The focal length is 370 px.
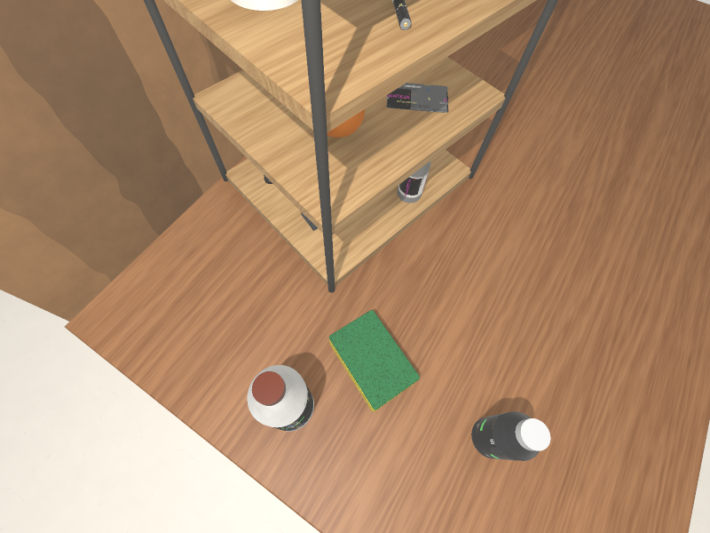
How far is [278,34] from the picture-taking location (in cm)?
32.2

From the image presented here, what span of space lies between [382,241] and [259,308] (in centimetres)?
21.9

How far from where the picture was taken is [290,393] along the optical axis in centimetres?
36.9

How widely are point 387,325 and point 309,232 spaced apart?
0.642ft

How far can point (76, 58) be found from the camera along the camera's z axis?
1.546ft

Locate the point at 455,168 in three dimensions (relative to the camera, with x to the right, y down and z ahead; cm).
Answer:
(18.3, -17.8, 66.9)

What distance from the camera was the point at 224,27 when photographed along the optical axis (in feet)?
1.061

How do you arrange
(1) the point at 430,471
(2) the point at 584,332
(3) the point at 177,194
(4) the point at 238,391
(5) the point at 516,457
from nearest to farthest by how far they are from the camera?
(5) the point at 516,457, (1) the point at 430,471, (4) the point at 238,391, (2) the point at 584,332, (3) the point at 177,194

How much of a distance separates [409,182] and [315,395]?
35.1cm

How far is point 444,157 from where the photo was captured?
0.679m

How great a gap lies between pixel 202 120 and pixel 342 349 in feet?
1.275

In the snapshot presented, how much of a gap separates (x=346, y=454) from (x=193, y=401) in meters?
0.217

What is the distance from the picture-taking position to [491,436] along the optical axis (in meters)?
0.423

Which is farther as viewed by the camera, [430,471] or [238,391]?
[238,391]

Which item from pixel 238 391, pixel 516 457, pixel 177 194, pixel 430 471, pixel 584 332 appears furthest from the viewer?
pixel 177 194

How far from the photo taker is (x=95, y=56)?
1.603 ft

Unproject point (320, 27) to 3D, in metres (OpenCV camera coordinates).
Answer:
(-0.020, -0.139, 0.214)

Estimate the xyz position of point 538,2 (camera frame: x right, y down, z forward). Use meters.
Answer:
(0.469, -0.676, 0.942)

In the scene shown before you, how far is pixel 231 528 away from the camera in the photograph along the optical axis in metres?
1.135

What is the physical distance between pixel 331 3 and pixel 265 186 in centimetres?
34.0

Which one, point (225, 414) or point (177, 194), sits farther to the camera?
point (177, 194)

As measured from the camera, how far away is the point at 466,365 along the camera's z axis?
0.529 m
